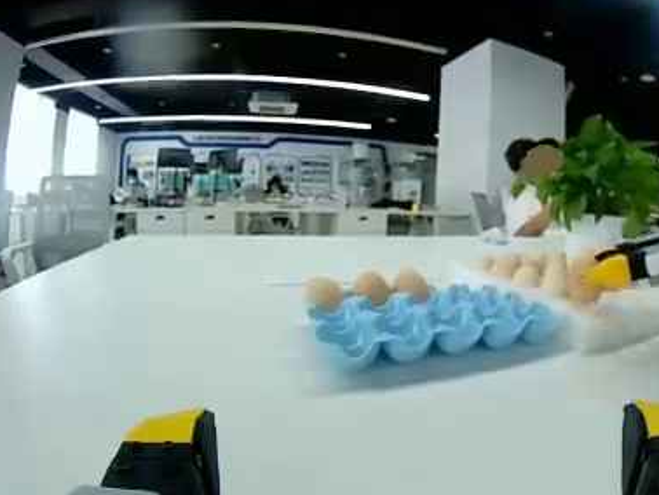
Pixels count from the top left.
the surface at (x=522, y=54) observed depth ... 309cm
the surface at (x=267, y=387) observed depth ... 26cm
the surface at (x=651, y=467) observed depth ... 5cm
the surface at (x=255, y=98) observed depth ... 542cm
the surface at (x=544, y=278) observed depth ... 42cm
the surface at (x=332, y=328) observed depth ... 30cm
